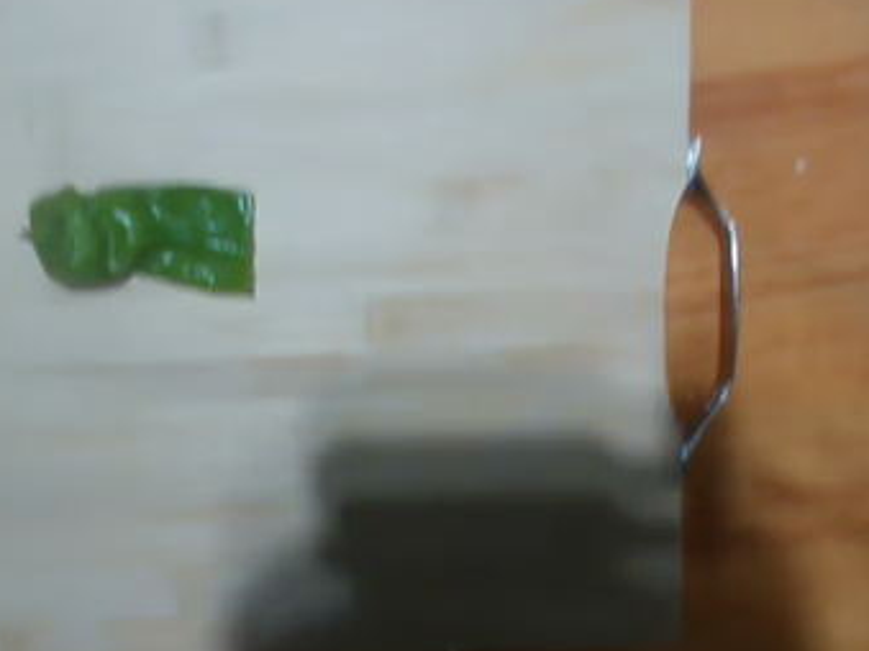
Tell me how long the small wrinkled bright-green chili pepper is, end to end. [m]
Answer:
0.072
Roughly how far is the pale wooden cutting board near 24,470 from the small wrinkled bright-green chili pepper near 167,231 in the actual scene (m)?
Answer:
0.098
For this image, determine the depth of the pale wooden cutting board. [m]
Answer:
0.403
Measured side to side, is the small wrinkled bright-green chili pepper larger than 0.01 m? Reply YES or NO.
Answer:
YES
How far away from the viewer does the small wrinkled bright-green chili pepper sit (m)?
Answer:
0.379
